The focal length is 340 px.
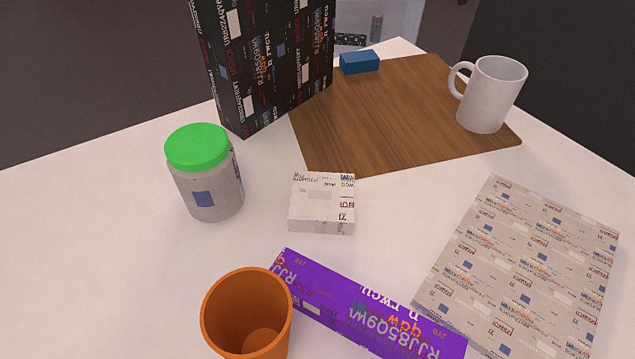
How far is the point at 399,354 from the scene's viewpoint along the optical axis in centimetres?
30.2

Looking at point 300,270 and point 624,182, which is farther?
point 624,182

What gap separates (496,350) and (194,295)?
12.16 inches

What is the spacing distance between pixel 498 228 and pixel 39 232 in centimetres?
56.1

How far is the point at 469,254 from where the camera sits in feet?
1.285

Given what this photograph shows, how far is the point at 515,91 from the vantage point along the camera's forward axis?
19.38 inches

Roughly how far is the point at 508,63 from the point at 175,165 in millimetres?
494

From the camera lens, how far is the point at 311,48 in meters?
0.539

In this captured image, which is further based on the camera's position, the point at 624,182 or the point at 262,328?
the point at 624,182

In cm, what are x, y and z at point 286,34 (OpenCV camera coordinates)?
(-4.4, -20.5, 48.4)

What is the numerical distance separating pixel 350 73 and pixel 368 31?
1.242m

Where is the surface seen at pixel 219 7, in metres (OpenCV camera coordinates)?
(-0.110, -0.194, 0.386)

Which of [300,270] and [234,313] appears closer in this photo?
[234,313]

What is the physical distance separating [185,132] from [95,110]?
5.774ft

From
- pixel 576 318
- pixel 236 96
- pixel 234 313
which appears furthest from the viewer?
pixel 236 96

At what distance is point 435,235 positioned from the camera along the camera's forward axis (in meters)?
0.425

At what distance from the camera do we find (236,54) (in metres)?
0.437

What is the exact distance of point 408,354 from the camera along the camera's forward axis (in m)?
0.301

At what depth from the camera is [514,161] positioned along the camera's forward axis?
0.510m

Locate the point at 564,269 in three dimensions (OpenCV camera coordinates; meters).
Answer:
(0.273, 0.100, 0.380)

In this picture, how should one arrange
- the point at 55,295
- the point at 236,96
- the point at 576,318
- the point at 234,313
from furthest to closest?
the point at 236,96 → the point at 55,295 → the point at 576,318 → the point at 234,313

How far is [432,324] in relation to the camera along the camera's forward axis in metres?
0.318

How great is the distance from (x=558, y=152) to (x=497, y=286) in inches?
10.99
